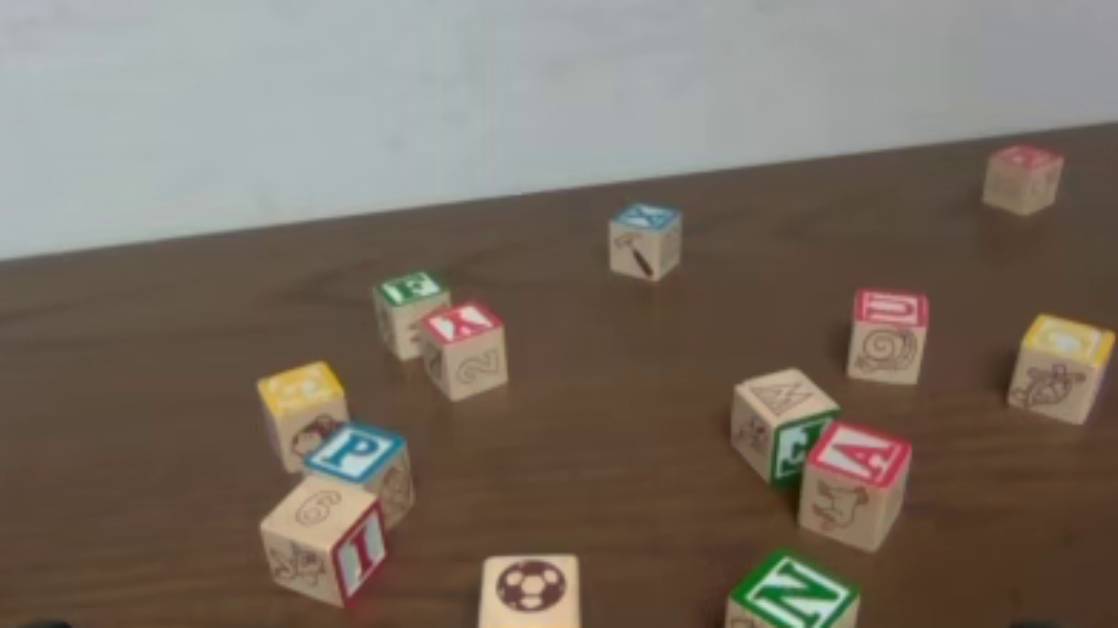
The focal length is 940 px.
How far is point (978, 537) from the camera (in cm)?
33.0
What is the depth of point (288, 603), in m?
0.33
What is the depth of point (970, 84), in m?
0.64
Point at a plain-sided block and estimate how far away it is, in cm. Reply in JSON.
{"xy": [646, 227], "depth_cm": 49.6}
